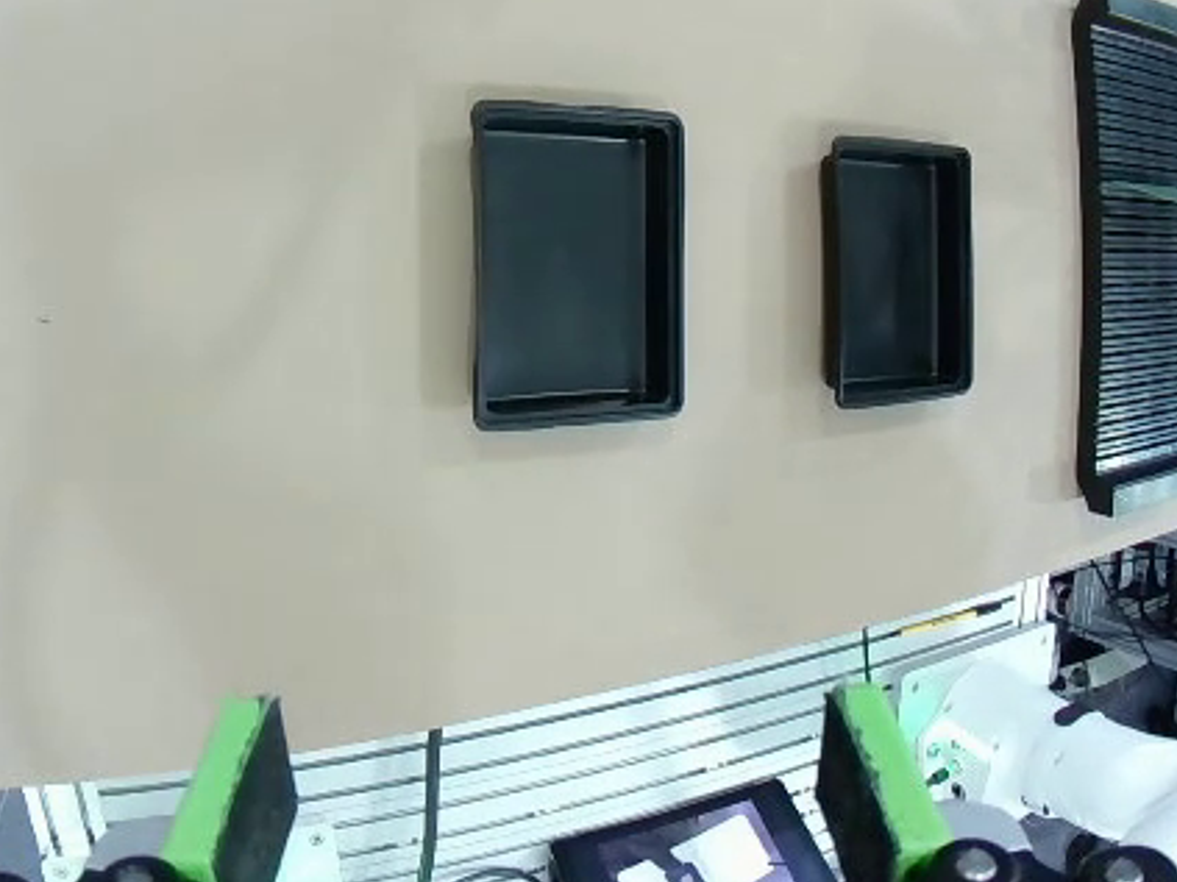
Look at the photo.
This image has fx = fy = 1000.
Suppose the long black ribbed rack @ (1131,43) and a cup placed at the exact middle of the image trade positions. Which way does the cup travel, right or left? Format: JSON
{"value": "right"}
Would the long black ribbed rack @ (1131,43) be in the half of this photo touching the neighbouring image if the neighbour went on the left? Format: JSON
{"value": "no"}
